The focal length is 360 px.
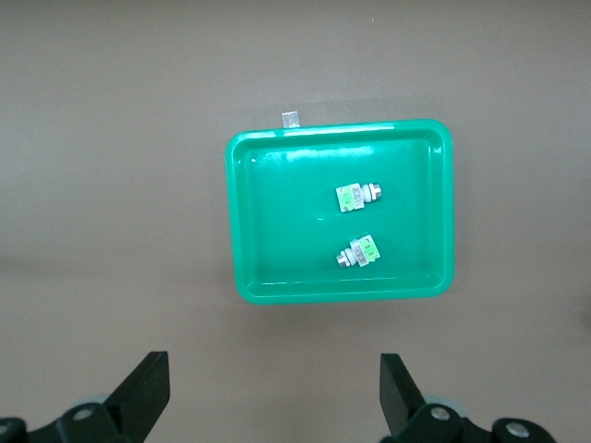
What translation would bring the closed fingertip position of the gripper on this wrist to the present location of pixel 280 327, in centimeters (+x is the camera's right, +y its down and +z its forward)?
(-1.9, 10.5, 42.2)

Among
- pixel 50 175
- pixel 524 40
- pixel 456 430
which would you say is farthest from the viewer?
pixel 50 175

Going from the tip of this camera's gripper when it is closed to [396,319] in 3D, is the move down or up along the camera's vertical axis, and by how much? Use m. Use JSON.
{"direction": "down", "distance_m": 0.090}

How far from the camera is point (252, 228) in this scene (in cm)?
56.6

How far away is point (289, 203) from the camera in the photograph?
561 millimetres

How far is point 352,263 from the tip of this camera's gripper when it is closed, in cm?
38.6

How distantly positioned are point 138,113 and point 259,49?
0.212m

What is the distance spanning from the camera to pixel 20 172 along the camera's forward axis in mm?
575

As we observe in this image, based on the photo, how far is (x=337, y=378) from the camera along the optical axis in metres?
0.593

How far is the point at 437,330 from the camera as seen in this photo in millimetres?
576

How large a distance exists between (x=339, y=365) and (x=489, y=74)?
510 mm

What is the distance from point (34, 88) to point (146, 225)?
275 millimetres

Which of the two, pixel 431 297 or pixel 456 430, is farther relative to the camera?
pixel 431 297

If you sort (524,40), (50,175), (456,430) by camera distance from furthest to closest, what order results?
(50,175), (524,40), (456,430)

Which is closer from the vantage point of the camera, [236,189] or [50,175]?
[236,189]

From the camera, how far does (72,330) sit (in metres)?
0.604

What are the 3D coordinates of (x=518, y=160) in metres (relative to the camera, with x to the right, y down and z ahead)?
(0.335, -0.100, 0.540)

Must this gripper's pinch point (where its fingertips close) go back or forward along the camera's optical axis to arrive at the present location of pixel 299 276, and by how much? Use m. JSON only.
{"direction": "forward", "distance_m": 0.410}

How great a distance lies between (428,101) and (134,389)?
543 mm

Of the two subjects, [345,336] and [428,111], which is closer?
[428,111]

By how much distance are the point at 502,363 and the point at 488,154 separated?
33.7cm

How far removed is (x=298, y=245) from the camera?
0.569m

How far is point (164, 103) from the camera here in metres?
0.552

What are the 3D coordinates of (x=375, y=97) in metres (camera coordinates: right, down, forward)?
(0.116, -0.193, 0.538)

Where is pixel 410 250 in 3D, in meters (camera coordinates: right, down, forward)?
(0.176, 0.039, 0.562)

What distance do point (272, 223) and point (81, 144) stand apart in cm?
33.0

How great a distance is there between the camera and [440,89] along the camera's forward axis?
1.747 ft
